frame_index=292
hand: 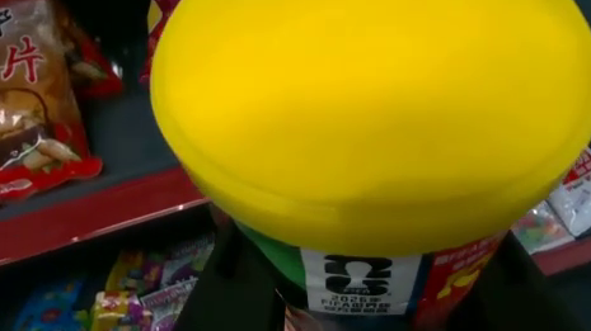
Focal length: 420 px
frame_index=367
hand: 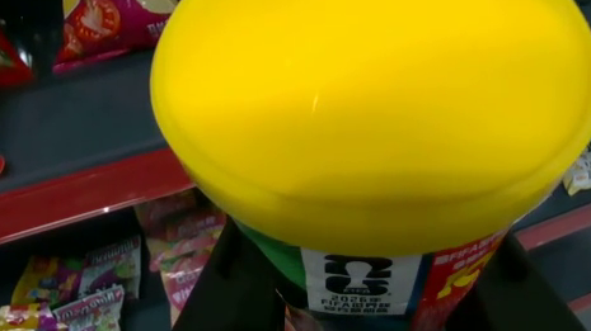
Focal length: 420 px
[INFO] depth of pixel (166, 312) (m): 0.680
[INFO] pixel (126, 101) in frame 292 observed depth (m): 0.468
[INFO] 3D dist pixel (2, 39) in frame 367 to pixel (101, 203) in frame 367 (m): 0.244
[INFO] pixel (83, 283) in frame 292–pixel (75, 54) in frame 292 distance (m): 0.523
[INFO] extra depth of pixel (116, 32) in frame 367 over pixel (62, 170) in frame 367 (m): 0.100
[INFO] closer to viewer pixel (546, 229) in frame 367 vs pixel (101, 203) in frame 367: pixel (101, 203) in frame 367
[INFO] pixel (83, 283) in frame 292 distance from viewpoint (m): 0.824
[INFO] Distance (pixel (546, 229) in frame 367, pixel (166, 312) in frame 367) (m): 0.678
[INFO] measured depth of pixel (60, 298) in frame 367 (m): 0.713
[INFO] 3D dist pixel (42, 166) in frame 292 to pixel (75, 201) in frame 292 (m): 0.044
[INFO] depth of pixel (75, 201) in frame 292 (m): 0.367
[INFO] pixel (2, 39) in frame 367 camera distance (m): 0.446
